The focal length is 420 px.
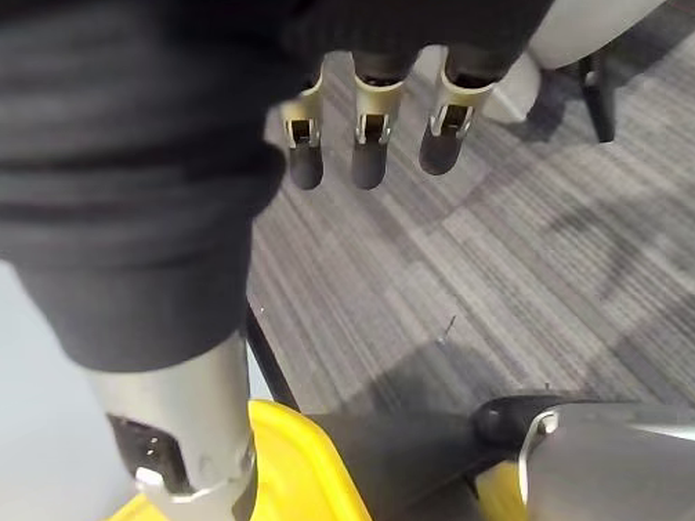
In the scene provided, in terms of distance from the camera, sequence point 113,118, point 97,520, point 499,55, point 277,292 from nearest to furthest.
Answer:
point 113,118
point 499,55
point 97,520
point 277,292

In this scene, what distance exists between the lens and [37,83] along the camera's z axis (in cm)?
4.1

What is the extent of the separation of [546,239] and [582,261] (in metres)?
0.051

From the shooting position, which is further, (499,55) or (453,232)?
(453,232)

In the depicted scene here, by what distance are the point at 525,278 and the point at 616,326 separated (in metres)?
0.115

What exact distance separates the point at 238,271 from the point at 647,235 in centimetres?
58.9

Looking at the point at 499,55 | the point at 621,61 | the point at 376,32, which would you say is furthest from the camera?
the point at 621,61

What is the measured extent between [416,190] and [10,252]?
689mm

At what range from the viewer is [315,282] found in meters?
0.789

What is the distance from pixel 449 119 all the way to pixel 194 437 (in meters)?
0.131

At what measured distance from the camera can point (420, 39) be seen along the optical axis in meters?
0.070

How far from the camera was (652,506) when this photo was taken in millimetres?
158

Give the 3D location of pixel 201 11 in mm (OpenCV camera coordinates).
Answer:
(-16, -26, 45)

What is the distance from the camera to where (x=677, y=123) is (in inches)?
21.33

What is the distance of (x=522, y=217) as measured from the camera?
607 millimetres

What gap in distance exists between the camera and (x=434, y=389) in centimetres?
61.4

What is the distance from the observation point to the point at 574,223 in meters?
0.572

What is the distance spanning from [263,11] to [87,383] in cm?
68.6

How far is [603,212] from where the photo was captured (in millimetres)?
559

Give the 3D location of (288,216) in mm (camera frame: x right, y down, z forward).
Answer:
(-126, -93, 876)

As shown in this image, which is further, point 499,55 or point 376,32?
point 499,55

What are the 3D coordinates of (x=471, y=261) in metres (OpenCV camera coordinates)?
(0.179, 0.003, 0.630)
